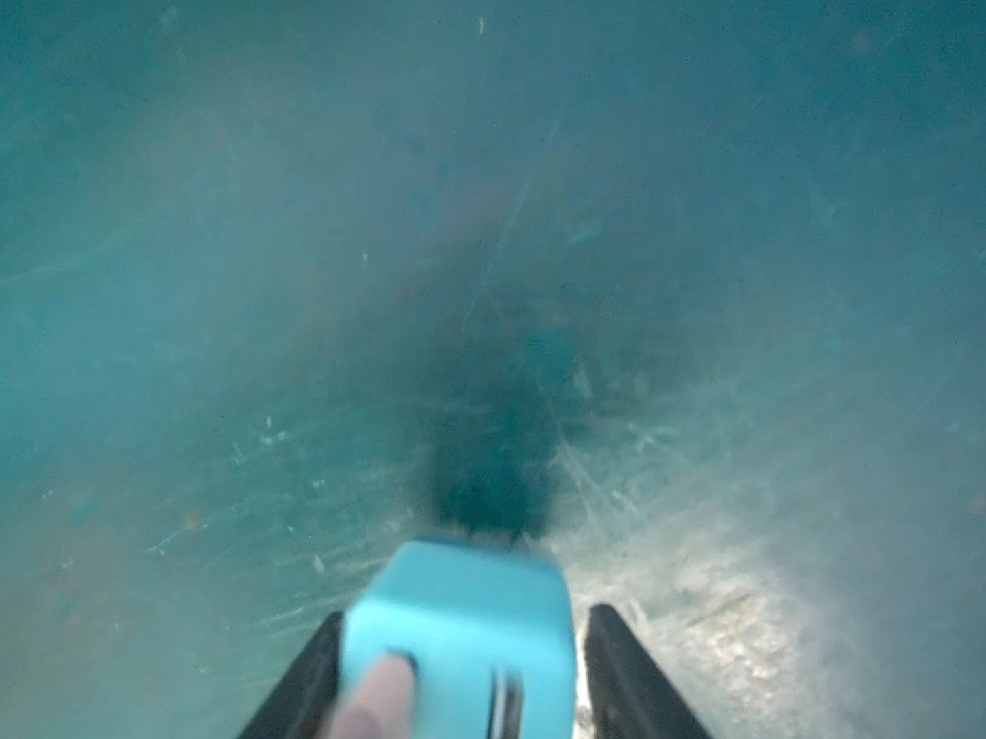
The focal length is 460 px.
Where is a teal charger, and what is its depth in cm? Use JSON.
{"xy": [469, 608], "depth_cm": 8.6}
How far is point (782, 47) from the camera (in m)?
0.111
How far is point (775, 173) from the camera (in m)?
0.114
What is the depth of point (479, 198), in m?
0.124
